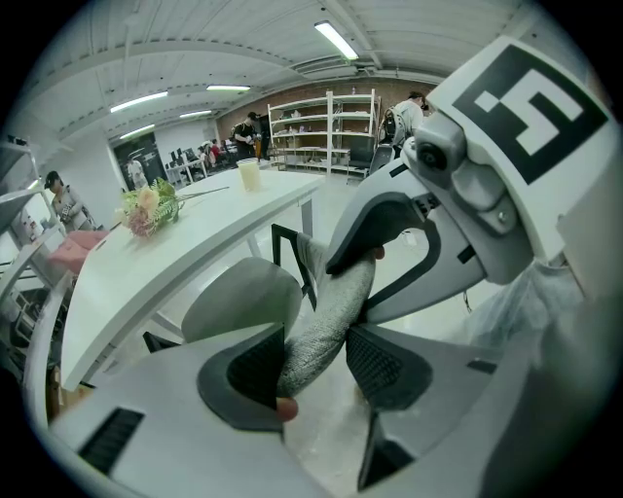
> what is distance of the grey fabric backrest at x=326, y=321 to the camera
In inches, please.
Roughly 3.6 inches from the viewpoint.
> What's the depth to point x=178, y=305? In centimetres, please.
87.8 centimetres or so.
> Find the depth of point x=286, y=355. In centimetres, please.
It's 8.2 centimetres away.
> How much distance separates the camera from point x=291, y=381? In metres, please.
Point x=291, y=381 sits about 0.067 metres away.
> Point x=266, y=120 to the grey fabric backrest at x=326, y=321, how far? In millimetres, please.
Roughly 5474 millimetres.
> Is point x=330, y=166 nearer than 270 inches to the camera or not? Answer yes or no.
yes
